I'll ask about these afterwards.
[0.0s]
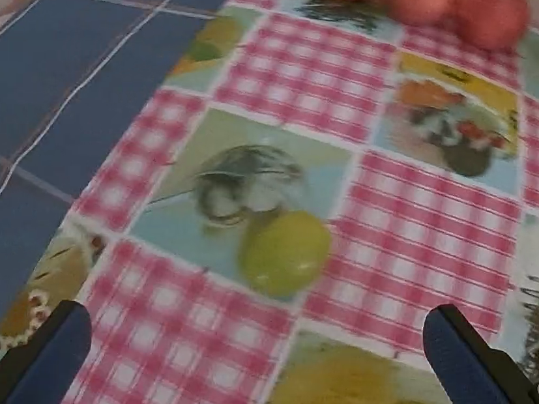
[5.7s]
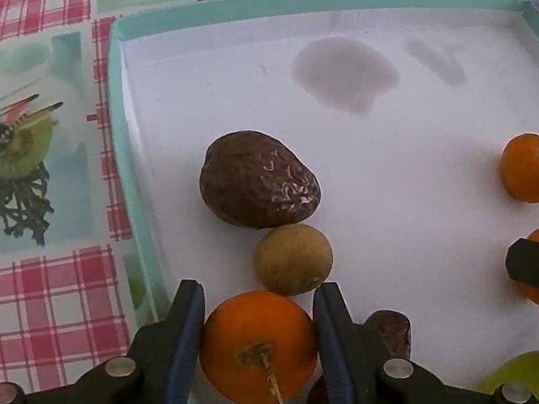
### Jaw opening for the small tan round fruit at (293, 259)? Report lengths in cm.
I'd put it at 3 centimetres.

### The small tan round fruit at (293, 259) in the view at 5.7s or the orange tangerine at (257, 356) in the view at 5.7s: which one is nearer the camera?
The orange tangerine.

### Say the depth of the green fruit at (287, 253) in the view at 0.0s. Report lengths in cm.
It's roughly 20 centimetres from the lens.

